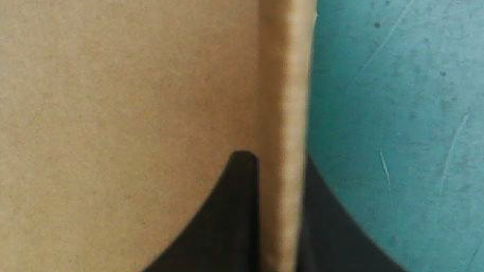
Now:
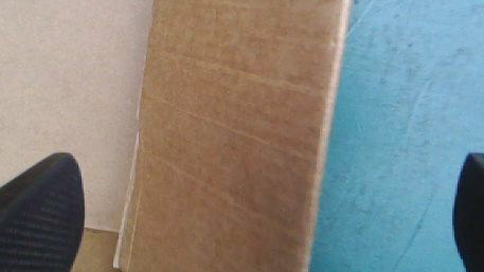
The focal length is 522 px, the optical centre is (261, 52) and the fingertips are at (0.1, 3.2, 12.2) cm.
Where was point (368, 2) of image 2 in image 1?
[391, 25]
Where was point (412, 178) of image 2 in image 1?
[451, 228]
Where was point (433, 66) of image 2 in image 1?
[472, 97]
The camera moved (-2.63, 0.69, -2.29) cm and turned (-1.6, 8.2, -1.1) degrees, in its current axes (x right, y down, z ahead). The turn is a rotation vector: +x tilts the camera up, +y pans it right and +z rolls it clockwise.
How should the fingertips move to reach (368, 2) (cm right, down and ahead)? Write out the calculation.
Same point in image 1: (391, 25)
Lens distortion: small
With the camera's turn undone = (391, 25) rotated by (1.6, -8.2, 1.1) degrees = (315, 13)
Shift in x = 315 − 368 = -53 px
Pixels from centre = 315 − 261 = 54 px
Depth = (focal length × move right − pixels from centre × move ahead) ÷ shift = (522 × (-2.63) − 54 × (-2.29)) ÷ (-53) = (-1372.86 − (-123.66)) ÷ (-53) = -1249.2 ÷ (-53) = 23.6 cm
Right of the camera = (x − centre x) × depth ÷ focal length = (368 − 261) × 23.6 ÷ 522 = 4.8 cm
Down from the camera = (y − centre y) × depth ÷ focal length = (2 − 52) × 23.6 ÷ 522 = -2.3 cm
From the fingertips = (right, down, depth) − fingertips = (4.8, -2.3, 23.6) − (0.1, 3.2, 12.2) = (4.7, -5.5, 11.4) cm
Between the fingers? no
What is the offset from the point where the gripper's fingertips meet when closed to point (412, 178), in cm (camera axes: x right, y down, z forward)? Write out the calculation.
Same point in image 1: (451, 228)
Lens distortion: small
With the camera's turn undone = (451, 228) rotated by (1.6, -8.2, 1.1) degrees = (366, 208)
Shift in x = 366 − 412 = -46 px
Pixels from centre = 366 − 261 = 105 px
Depth = (focal length × move right − pixels from centre × move ahead) ÷ shift = (522 × (-2.63) − 105 × (-2.29)) ÷ (-46) = (-1372.86 − (-240.45)) ÷ (-46) = -1132.41 ÷ (-46) = 24.6 cm
Right of the camera = (x − centre x) × depth ÷ focal length = (412 − 261) × 24.6 ÷ 522 = 7.1 cm
Down from the camera = (y − centre y) × depth ÷ focal length = (178 − 52) × 24.6 ÷ 522 = 5.9 cm
From the fingertips = (right, down, depth) − fingertips = (7.1, 5.9, 24.6) − (0.1, 3.2, 12.2) = (7.0, 2.7, 12.4) cm
Between the fingers? no
